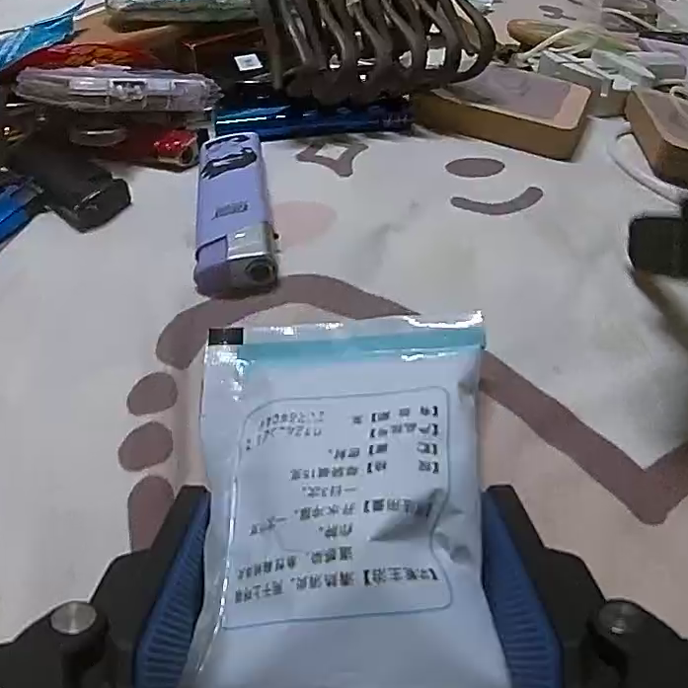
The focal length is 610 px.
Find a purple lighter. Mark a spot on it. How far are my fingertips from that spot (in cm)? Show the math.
Where the fingertips would meet: pixel (339, 506), depth ≈ 13.1 cm
Purple lighter: pixel (235, 239), depth ≈ 17.0 cm
Ahead = object depth - fingertip depth = 17.0 - 13.1 = 3.9 cm
Right of the fingertips ≈ -3.0 cm
Down from the fingertips ≈ -6.6 cm
Straight-line distance = √(ahead² + right² + down²) = √(3.9² + (-3.0)² + (-6.6)²) = 8.2 cm
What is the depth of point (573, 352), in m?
0.153
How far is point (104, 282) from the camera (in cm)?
17.0
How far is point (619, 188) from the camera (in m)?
0.215
